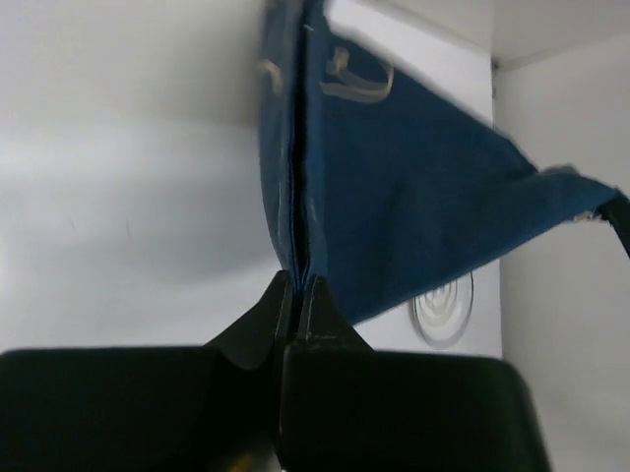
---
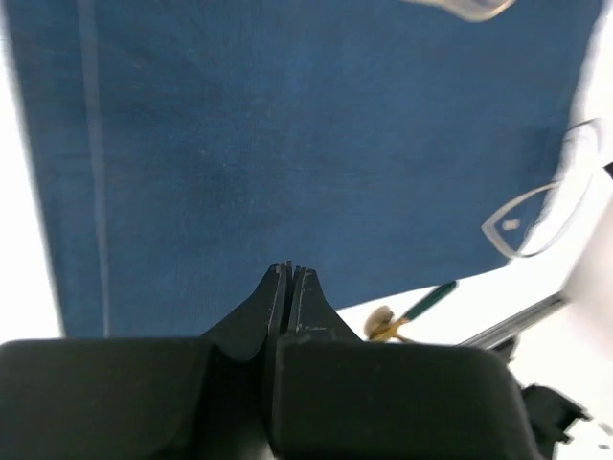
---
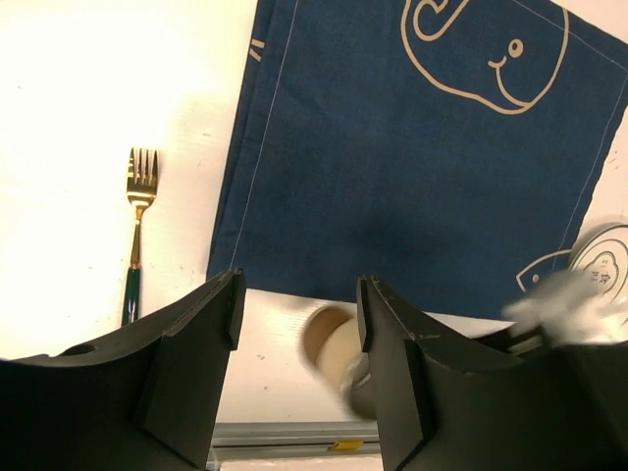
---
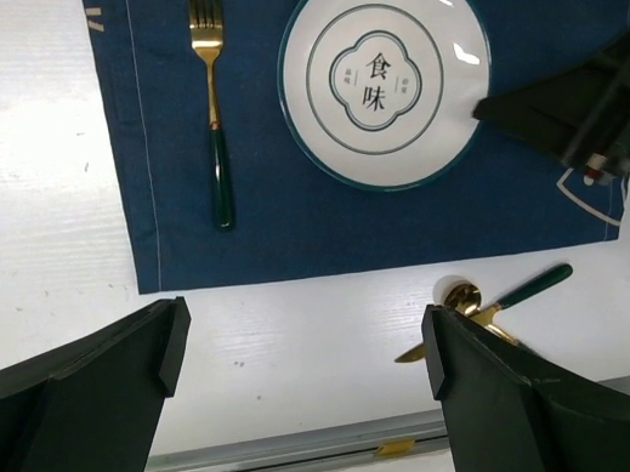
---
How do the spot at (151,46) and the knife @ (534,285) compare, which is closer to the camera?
spot at (151,46)

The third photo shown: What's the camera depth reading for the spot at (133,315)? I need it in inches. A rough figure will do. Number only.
14

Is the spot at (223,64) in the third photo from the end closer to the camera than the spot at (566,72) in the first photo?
Yes

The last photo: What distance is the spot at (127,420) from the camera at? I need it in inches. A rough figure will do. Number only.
4

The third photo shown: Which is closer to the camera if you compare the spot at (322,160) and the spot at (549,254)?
spot at (322,160)

